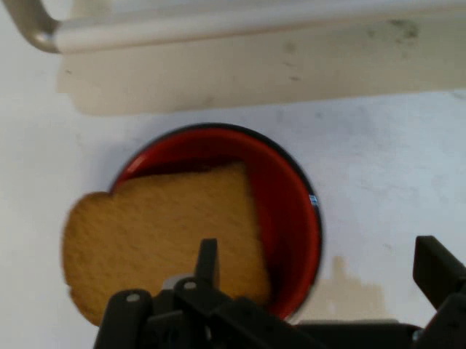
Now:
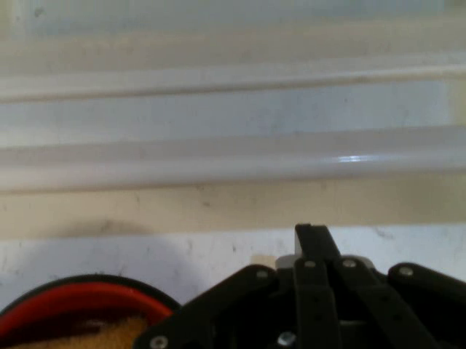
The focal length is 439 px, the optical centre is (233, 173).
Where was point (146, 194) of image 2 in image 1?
[239, 71]
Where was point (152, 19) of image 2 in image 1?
out of view
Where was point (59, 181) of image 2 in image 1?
[187, 27]
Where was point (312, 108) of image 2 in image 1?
out of view
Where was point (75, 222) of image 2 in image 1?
[181, 97]
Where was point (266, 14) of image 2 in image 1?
out of view
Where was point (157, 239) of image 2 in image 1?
[250, 109]
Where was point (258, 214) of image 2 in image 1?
[338, 84]
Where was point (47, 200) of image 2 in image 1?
[158, 80]
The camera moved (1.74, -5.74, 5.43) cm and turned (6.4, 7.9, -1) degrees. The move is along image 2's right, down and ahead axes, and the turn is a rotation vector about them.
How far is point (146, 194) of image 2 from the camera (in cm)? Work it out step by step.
In image 1: (239, 71)
Lens distortion: small
With the camera's turn undone = (239, 71) rotated by (-6.4, -7.9, 1) degrees = (180, 121)
Disparity in y = 121 - 194 = -73 px
Pixels from centre = 121 - 173 = -52 px
Depth = (focal length * move down - pixels from centre * move ahead) / disparity = (439 * (-5.74) - (-52) * 5.43) / (-73) = (-2519.86 - (-282.36)) / (-73) = -2237.5 / (-73) = 30.7 cm
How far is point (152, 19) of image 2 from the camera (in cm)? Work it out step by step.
In image 1: out of view, so can't triangulate
Estimated depth ≈ 33.5 cm
